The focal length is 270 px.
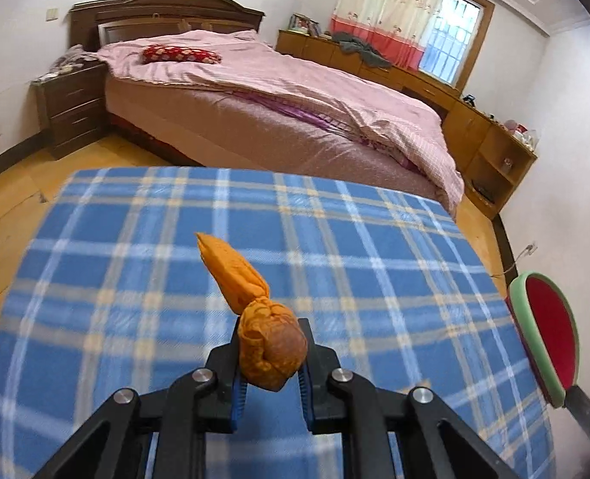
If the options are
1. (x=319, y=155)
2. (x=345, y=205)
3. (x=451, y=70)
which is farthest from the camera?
(x=451, y=70)

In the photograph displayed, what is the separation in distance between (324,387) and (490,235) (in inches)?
93.53

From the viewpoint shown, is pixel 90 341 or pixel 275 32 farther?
pixel 275 32

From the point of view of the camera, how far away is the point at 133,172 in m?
0.26

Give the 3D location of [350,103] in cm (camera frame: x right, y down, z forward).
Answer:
(20.2, -48.3, 83.9)

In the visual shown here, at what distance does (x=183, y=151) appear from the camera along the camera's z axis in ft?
3.53

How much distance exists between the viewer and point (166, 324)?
0.515ft

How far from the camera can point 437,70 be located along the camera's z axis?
2535 millimetres

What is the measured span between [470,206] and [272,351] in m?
2.58

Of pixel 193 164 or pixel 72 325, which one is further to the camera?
pixel 193 164

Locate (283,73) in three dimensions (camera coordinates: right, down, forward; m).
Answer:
(-0.044, -0.890, 1.216)

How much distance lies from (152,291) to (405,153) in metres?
0.77

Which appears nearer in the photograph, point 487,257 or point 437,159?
point 437,159

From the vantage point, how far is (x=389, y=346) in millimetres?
191

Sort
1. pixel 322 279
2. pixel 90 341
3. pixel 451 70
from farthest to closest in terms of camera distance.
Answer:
pixel 451 70 > pixel 322 279 > pixel 90 341

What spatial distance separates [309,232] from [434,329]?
0.15m

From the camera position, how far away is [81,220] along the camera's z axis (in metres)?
0.19

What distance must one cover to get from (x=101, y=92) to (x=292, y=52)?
251.1 centimetres

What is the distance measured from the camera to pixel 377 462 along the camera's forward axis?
40 mm

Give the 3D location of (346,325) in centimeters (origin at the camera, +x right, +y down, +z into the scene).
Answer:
(4.1, 6.6, 19.5)

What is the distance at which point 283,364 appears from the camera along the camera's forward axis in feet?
0.25

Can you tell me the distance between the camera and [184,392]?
6.0 centimetres

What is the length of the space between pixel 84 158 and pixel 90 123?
0.828 feet
